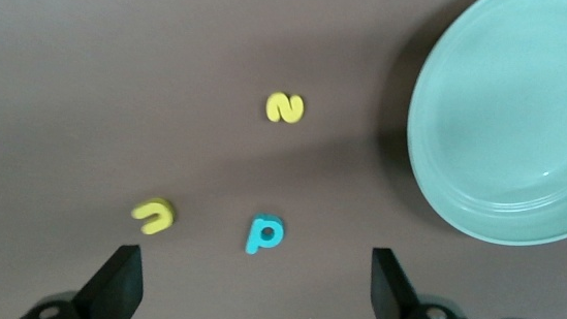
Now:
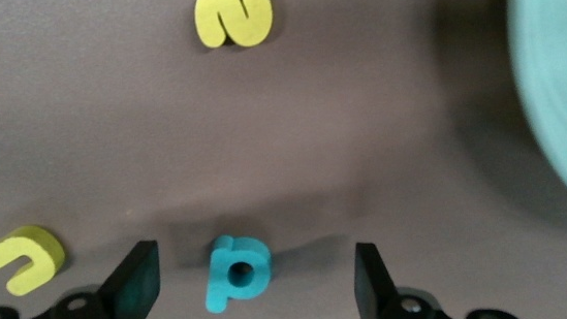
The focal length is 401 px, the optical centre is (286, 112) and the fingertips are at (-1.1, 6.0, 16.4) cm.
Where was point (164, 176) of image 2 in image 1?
[234, 179]
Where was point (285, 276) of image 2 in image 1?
[290, 237]
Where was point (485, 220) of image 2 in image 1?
[393, 216]
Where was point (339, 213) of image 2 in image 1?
[322, 206]
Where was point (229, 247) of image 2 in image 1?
[263, 218]
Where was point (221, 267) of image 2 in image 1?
[257, 229]
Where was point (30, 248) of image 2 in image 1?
[160, 209]
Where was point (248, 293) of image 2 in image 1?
[270, 244]
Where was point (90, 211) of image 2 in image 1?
[193, 193]
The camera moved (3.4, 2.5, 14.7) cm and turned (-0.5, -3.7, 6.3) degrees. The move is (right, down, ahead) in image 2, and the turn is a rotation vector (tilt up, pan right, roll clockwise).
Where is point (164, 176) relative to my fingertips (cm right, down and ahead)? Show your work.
Same point in image 1: (234, 179)
Lens distortion: small
Without the rotation = (234, 179) rotated by (0.5, 3.7, -6.3) degrees = (268, 179)
Parallax in x = 268 - 164 = 104 px
Pixels from centre = 268 - 286 = -18 px
Depth = (focal length * move right - pixels from centre * move ahead) / parallax = (401 * 3.4 - (-18) * 14.7) / 104 = (1363.4 - (-264.6)) / 104 = 1628 / 104 = 15.7 cm
Right of the camera = (x - centre x) * depth / focal length = (164 - 286) * 15.7 / 401 = -4.8 cm
Down from the camera = (y - centre y) * depth / focal length = (176 - 112) * 15.7 / 401 = 2.5 cm
Offset = (right, down, depth) - fingertips = (-4.8, 2.5, 15.7) - (-1.1, 6.0, 16.4) = (-3.7, -3.5, -0.7) cm
Is that point where the fingertips would close? no
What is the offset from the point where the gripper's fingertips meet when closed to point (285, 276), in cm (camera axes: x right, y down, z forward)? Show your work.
Same point in image 1: (290, 237)
Lens distortion: small
Without the rotation = (290, 237) rotated by (0.5, 3.7, -6.3) degrees = (329, 231)
Parallax in y = 231 - 276 = -45 px
Pixels from centre = 231 - 112 = 119 px
Depth = (focal length * move down - pixels from centre * move ahead) / parallax = (401 * 2.5 - 119 * 14.7) / (-45) = (1002.5 - 1749.3) / (-45) = -746.8 / (-45) = 16.6 cm
Right of the camera = (x - centre x) * depth / focal length = (285 - 286) * 16.6 / 401 = 0.0 cm
Down from the camera = (y - centre y) * depth / focal length = (276 - 112) * 16.6 / 401 = 6.8 cm
Offset = (right, down, depth) - fingertips = (0.0, 6.8, 16.6) - (-1.1, 6.0, 16.4) = (1.1, 0.8, 0.2) cm
Is that point where the fingertips would close? yes
